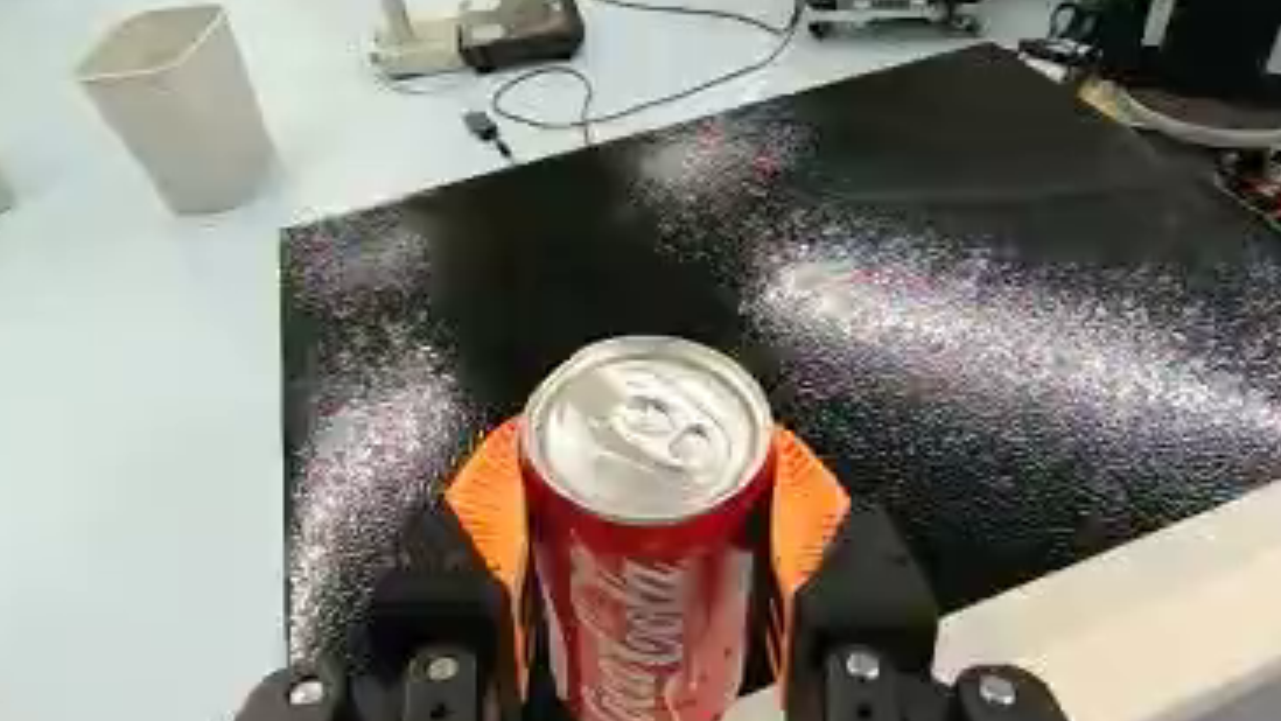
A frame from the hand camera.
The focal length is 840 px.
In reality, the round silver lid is 5.6 cm wide.
